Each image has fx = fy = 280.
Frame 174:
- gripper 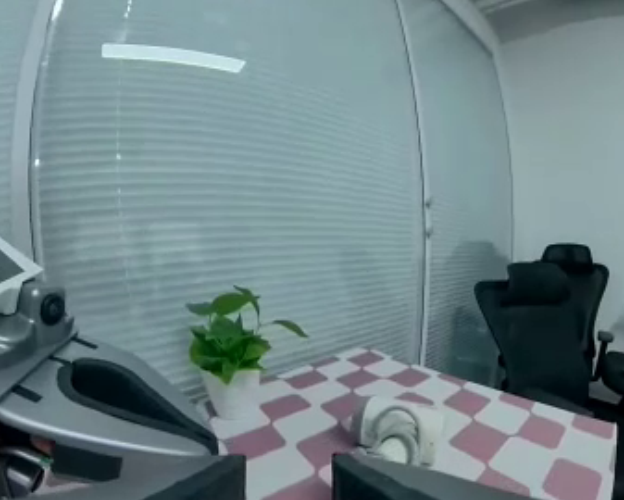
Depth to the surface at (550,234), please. 158.9 cm
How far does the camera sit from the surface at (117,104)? 46.0 cm
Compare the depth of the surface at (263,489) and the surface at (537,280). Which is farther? the surface at (537,280)
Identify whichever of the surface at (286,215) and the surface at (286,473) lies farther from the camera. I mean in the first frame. the surface at (286,215)
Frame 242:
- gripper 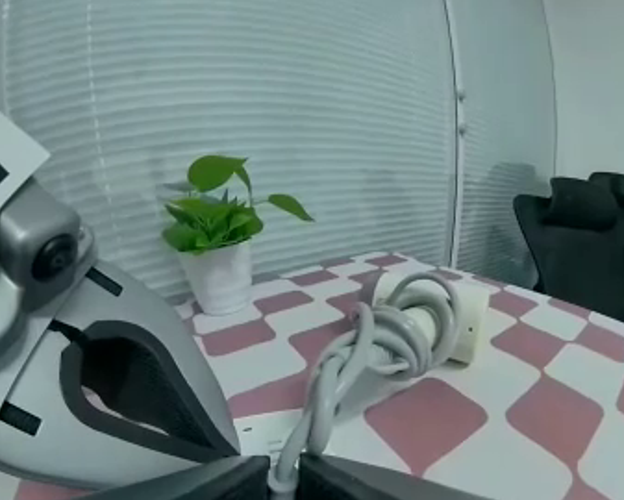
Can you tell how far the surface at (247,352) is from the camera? 27.6 cm
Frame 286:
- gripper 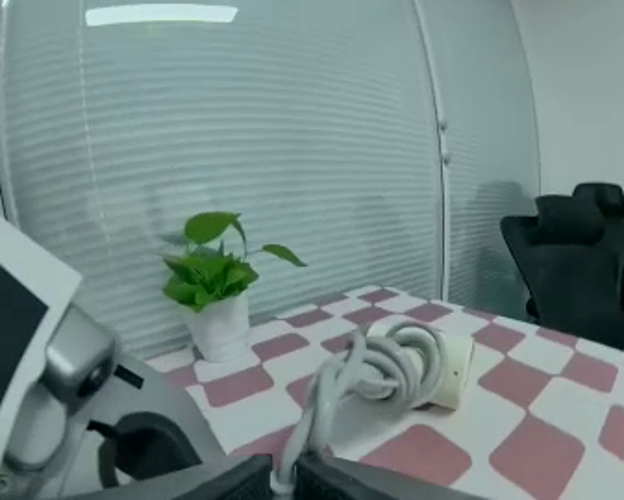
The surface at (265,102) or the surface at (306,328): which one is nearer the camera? the surface at (306,328)
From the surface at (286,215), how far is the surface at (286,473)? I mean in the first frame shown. 53.0 cm
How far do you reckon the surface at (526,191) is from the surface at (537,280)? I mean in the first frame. 98.3 cm
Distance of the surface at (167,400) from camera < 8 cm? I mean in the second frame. no
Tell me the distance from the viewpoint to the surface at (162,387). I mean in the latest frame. 11.7 cm
